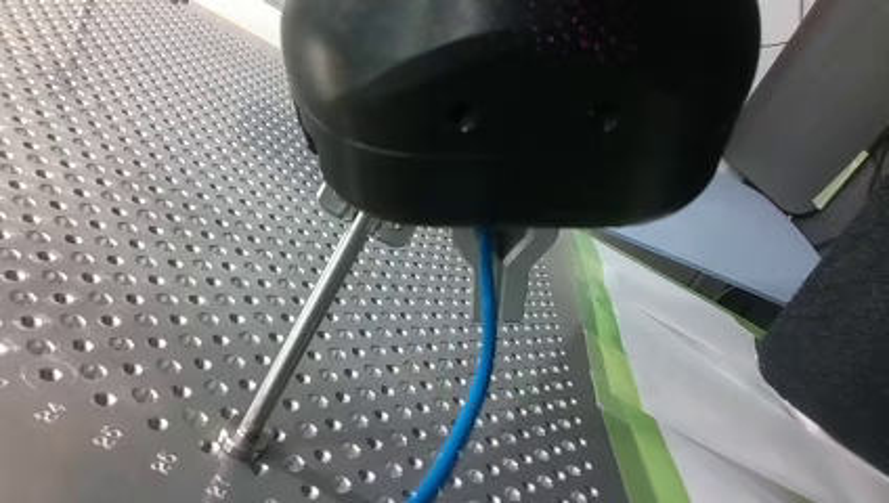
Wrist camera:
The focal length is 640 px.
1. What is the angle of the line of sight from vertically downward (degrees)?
~70 degrees
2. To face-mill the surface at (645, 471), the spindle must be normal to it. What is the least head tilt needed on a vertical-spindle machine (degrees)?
~1 degree
